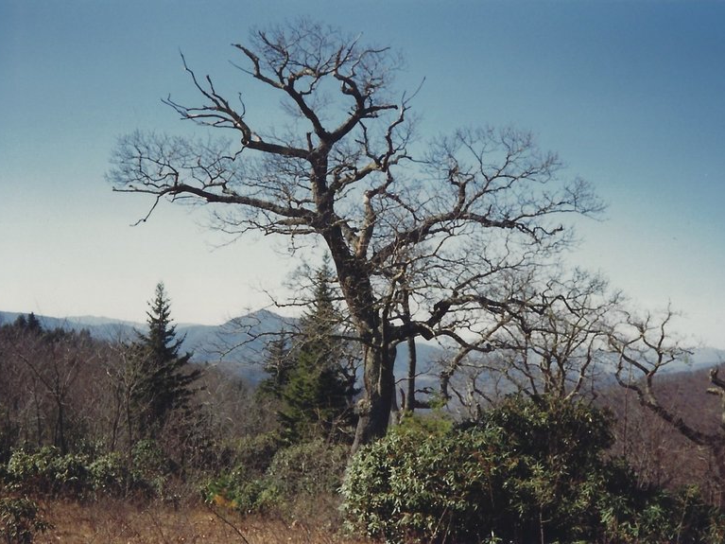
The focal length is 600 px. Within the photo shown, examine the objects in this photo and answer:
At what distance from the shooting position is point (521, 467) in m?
6.29

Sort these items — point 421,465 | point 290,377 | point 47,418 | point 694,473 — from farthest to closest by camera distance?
point 290,377, point 47,418, point 694,473, point 421,465

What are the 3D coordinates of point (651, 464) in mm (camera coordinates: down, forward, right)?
(2693, 8434, 4060)

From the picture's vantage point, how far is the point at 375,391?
969 centimetres

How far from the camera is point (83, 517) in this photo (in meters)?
8.24

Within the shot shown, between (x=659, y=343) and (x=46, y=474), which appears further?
(x=659, y=343)

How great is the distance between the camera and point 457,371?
1170 cm

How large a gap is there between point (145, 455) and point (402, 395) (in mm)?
5498

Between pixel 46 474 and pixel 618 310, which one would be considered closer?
pixel 46 474

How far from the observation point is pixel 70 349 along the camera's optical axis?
18.7 m

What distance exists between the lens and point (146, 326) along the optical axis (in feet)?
81.9

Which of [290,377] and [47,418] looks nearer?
[47,418]

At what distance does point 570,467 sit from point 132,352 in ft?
47.9

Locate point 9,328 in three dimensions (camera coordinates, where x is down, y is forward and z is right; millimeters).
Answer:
(3268, 34928, -20301)

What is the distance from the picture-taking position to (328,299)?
30.7 feet

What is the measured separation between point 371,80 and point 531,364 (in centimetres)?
550

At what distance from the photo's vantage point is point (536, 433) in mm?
6651

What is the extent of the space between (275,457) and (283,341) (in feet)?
16.7

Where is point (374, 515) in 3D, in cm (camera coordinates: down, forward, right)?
(260, 645, 13)

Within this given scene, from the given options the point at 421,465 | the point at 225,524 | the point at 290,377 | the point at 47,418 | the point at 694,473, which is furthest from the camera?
the point at 290,377

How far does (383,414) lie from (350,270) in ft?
7.84

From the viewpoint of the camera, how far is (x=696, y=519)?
6.02m

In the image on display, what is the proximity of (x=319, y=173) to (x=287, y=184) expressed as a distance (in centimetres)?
53
